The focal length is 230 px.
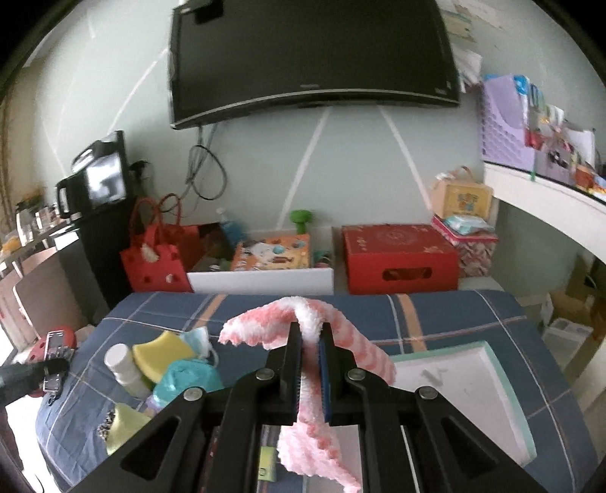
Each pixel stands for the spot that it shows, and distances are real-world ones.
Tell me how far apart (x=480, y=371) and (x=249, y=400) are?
0.389 metres

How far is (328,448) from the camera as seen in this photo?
107mm

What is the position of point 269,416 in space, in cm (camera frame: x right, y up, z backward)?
(-1.2, -4.6, -6.2)

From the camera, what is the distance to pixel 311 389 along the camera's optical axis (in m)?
0.112

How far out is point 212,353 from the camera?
0.378 metres

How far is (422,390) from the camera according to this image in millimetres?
63

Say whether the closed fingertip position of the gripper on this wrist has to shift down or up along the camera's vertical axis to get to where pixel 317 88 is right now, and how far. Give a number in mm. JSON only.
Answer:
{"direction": "up", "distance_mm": 513}

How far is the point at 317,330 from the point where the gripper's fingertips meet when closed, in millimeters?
13

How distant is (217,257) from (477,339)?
773 mm

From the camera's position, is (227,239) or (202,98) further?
(227,239)

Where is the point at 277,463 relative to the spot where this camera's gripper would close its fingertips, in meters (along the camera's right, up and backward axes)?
(-0.037, -0.204, -0.080)

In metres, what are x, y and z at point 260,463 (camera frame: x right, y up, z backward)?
(-0.053, -0.225, -0.194)

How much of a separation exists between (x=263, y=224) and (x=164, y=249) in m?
0.378

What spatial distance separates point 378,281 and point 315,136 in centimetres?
50.6

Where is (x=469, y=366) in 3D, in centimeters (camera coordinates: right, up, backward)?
(26.6, -16.1, -28.7)

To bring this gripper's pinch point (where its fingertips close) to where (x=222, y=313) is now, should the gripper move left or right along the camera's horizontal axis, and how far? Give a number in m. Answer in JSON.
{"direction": "left", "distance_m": 0.190}

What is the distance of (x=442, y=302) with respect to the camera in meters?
0.450

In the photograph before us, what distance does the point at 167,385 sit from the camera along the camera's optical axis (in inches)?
9.07

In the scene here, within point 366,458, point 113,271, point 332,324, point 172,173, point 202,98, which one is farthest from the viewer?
point 172,173

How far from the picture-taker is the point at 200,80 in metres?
0.484

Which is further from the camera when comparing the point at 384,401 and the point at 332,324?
the point at 332,324

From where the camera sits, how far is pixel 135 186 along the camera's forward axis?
0.781m

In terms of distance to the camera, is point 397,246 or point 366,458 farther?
point 397,246

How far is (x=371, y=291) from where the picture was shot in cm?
60.1

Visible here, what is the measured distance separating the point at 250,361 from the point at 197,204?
69.5 cm

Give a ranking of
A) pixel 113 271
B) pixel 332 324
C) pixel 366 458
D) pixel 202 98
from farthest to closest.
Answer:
pixel 113 271
pixel 202 98
pixel 332 324
pixel 366 458

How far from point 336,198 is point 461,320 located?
56.7cm
